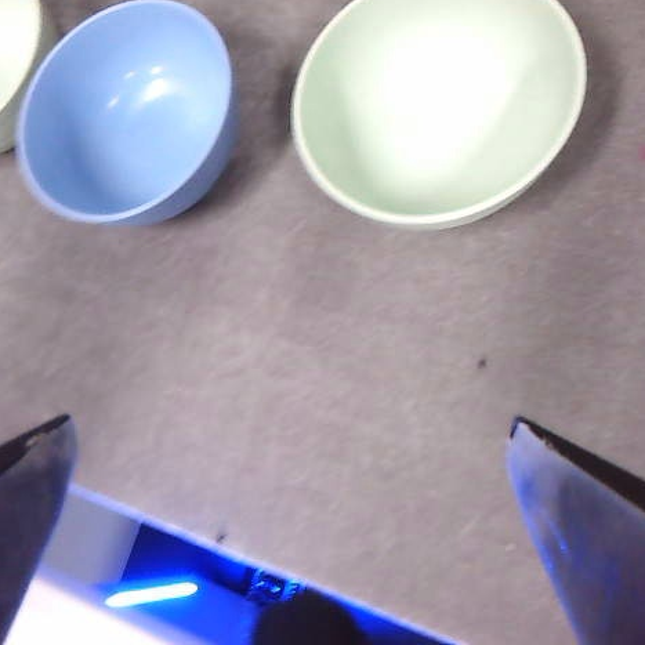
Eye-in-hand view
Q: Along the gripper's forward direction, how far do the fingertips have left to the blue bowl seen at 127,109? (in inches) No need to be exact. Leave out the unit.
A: 12
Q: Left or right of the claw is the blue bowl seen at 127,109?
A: left
